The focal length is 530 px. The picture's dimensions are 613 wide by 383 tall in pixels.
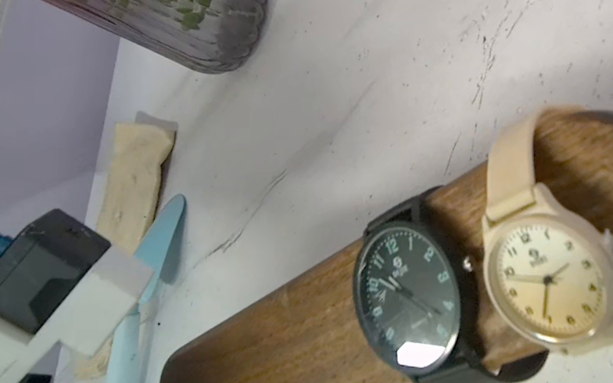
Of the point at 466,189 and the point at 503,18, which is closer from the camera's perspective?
the point at 466,189

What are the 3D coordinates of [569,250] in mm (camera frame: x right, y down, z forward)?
(57, 13, 107)

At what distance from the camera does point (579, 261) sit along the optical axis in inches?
4.12

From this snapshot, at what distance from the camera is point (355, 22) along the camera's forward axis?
351 millimetres

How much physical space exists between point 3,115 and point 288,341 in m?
0.674

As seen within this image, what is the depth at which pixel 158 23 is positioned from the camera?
1.453ft

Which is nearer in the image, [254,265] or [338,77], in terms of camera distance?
[338,77]

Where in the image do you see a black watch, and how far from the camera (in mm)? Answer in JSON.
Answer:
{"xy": [410, 300], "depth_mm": 148}

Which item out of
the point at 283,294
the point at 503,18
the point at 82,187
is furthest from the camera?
the point at 82,187

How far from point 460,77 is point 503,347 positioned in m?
0.166

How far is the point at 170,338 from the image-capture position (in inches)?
19.96

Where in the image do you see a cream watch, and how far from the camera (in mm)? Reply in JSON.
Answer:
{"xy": [550, 282], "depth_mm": 111}

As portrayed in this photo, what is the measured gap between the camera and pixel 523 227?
0.117 m

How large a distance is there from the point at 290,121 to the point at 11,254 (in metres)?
0.207

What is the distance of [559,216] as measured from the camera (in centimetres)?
11.1

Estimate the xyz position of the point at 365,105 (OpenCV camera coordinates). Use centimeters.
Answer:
(3.7, -5.0, 32.9)

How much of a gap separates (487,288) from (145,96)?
1.943 feet

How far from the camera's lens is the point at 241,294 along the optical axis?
41.9 centimetres

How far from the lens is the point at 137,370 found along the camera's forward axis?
0.531 metres
